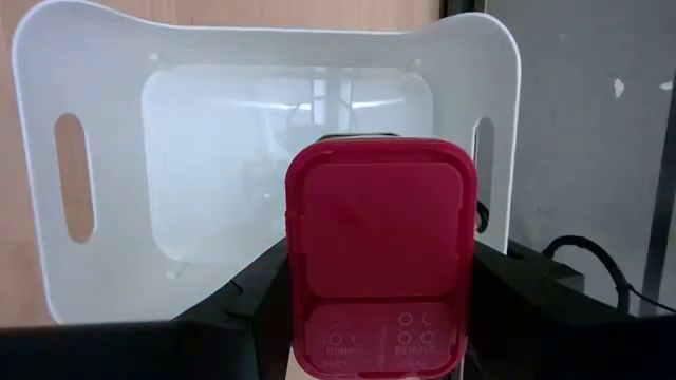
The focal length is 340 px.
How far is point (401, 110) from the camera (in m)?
0.215
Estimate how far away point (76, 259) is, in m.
0.148
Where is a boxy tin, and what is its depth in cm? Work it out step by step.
Pixel: (381, 253)
Edge pixels: (288, 258), (472, 258)
Size in pixels = 472 - 288 = 184 px
True size ≈ 4.6 cm
Depth = focal length × true size / size in pixels = 340 × 4.6 / 184 = 8.5 cm
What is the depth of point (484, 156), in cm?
16.3
